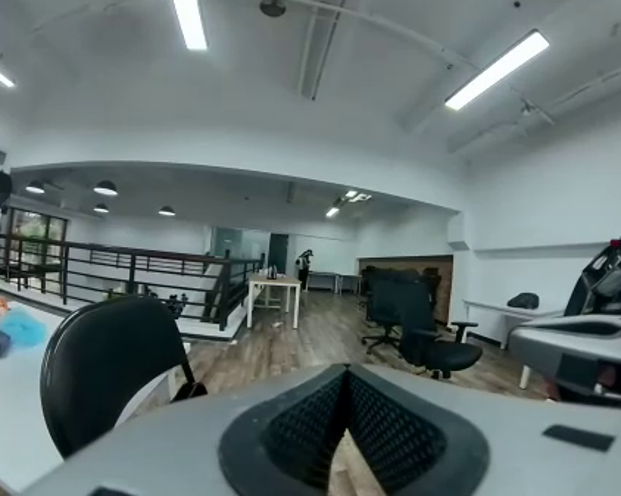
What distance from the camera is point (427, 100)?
8.288 feet

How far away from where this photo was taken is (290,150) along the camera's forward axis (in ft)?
9.561

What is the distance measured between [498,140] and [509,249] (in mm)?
1747

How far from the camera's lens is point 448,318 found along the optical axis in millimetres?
3539

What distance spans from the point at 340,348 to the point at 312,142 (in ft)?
9.202

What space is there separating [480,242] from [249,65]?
171.29 inches

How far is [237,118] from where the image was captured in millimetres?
2843

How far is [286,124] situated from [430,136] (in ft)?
7.788

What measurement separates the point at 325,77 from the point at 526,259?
148.09 inches

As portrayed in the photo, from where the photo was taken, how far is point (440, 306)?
3773 mm

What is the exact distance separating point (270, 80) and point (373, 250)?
4885mm

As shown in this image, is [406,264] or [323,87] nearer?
[323,87]

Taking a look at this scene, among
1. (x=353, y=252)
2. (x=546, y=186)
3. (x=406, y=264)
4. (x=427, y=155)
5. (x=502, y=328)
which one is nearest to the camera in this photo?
(x=546, y=186)

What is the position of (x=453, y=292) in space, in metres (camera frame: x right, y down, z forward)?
(2.516, 0.786, 3.380)

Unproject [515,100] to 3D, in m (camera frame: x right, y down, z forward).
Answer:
(2.553, -1.963, 1.828)

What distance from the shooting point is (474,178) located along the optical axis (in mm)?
3137

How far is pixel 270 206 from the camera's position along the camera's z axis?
546.4cm

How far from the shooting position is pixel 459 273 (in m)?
3.305

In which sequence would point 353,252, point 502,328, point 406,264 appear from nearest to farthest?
point 502,328 → point 406,264 → point 353,252

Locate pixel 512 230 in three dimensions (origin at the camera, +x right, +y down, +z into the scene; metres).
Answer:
(2.867, -0.278, 2.404)

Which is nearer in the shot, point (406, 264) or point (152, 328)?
point (152, 328)

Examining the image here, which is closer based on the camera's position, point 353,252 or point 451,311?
point 451,311

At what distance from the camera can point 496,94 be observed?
6.238ft
